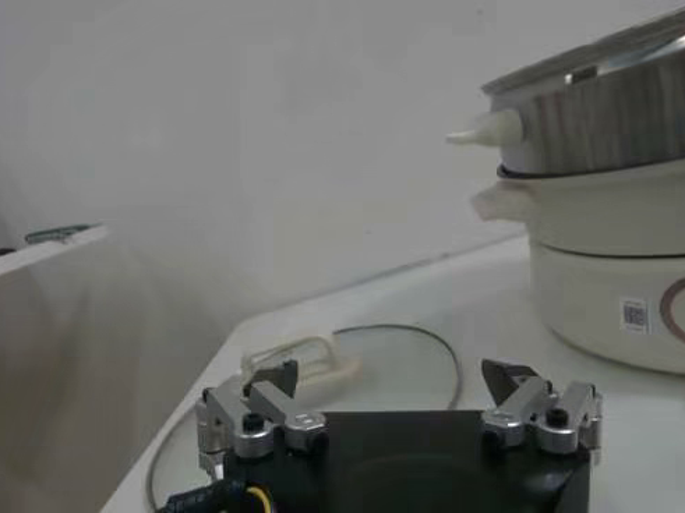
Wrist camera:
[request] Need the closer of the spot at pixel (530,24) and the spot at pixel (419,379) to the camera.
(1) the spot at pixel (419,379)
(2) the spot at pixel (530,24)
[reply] 1
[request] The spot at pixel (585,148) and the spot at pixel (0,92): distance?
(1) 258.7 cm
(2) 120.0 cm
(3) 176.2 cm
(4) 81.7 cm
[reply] 4
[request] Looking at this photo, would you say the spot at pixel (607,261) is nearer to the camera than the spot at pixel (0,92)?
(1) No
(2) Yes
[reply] 2
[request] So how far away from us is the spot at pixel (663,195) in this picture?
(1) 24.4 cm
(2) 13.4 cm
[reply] 1
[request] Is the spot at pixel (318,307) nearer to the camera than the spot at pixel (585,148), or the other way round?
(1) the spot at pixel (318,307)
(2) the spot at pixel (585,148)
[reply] 2
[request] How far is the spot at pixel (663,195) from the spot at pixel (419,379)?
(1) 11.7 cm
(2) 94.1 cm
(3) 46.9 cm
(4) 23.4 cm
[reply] 4
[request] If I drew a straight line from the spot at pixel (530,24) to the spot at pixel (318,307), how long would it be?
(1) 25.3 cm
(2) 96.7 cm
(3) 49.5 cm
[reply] 3
